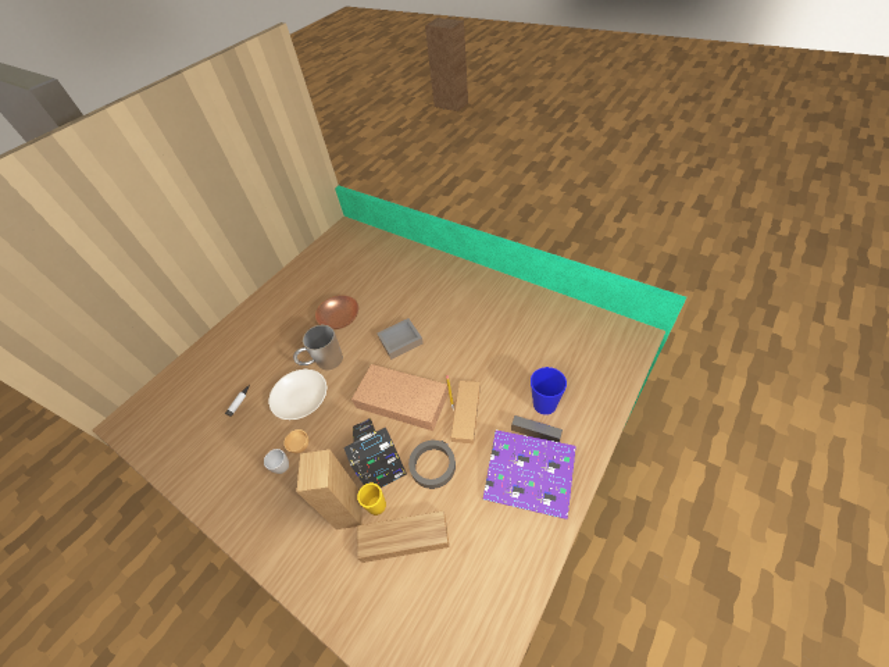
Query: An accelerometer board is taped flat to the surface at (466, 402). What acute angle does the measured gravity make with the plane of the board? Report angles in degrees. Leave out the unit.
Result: 90
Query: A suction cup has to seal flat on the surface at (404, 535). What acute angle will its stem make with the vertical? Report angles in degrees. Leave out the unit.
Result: 0
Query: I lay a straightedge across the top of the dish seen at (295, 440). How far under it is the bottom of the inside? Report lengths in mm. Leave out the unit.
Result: 18
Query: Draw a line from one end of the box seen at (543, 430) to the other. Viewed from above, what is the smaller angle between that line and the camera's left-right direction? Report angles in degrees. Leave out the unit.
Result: 22
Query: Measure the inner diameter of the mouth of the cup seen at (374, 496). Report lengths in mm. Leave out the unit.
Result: 42
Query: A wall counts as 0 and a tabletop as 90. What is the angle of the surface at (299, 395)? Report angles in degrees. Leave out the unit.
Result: 89
